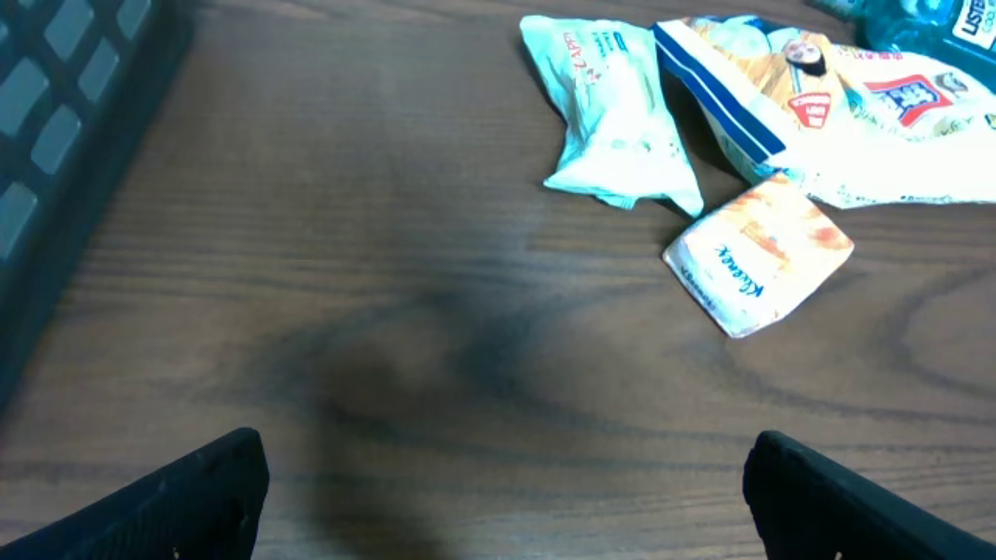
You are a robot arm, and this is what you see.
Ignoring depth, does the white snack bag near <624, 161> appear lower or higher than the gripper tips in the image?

higher

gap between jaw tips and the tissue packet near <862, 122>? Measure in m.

0.280 meters

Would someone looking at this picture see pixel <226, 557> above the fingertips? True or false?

false

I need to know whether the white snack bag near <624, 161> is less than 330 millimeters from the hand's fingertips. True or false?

true

